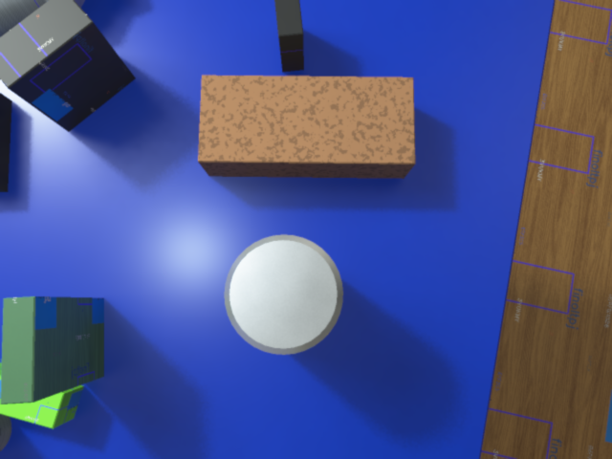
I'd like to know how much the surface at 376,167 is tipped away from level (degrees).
Approximately 89 deg.
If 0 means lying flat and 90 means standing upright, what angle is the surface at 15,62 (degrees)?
Approximately 0 deg.
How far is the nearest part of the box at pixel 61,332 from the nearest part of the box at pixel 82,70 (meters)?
Approximately 0.15 metres.
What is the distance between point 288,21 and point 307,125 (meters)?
Approximately 0.08 metres.
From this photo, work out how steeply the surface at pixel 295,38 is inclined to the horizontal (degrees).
Approximately 88 deg.
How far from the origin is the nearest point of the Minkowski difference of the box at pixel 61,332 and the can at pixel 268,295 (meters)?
Approximately 0.12 metres.
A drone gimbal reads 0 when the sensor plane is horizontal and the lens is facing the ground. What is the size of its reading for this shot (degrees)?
Approximately 8 deg.
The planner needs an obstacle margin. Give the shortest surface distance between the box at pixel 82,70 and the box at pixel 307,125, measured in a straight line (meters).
Approximately 0.07 metres.
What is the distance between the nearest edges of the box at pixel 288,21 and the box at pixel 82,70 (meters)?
Approximately 0.13 metres.
